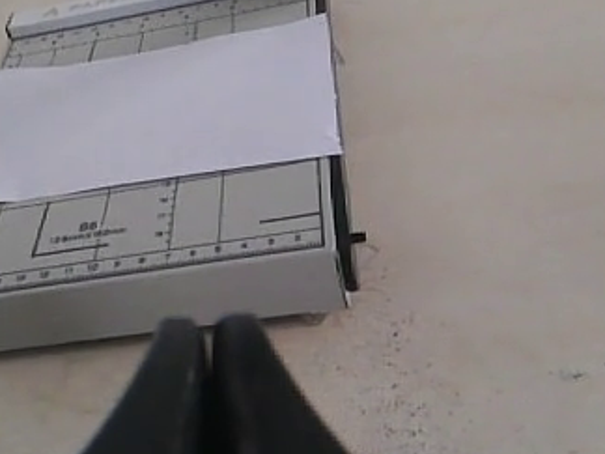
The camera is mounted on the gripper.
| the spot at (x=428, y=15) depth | 51 cm. |
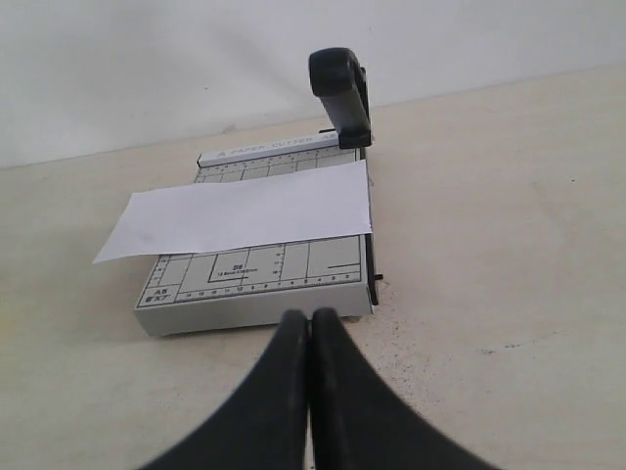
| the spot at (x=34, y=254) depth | 54 cm. |
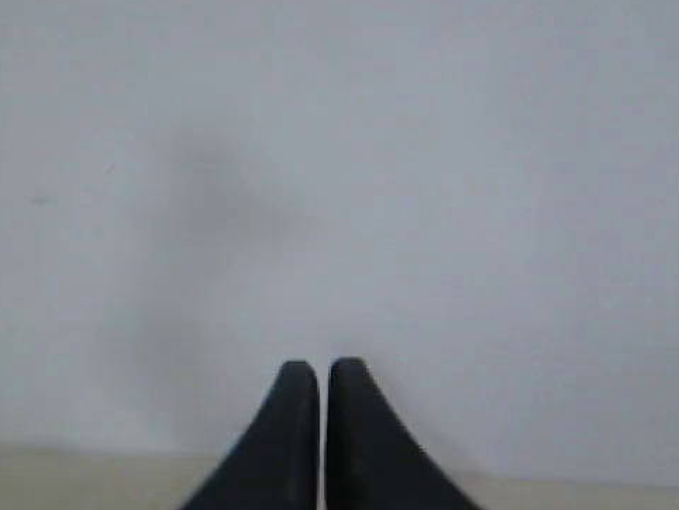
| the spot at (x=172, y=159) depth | 68 cm. |
